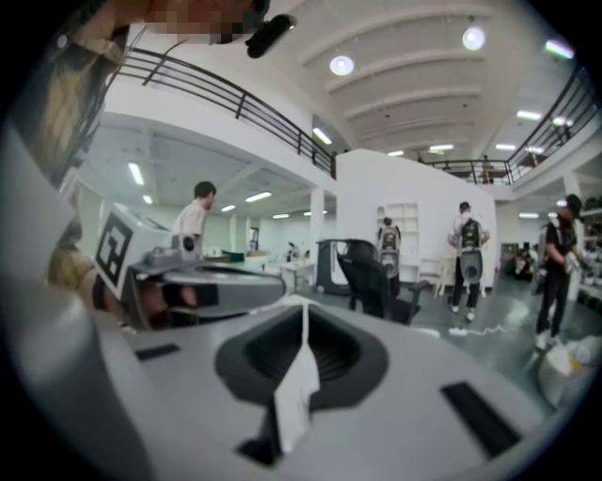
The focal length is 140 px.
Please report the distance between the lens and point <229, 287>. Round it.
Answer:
0.1 m.
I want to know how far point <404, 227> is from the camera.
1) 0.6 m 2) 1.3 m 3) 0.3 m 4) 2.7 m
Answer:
4
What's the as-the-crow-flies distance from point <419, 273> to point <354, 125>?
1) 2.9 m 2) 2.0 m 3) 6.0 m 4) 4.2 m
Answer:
3
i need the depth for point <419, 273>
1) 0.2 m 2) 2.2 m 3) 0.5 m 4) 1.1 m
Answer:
2
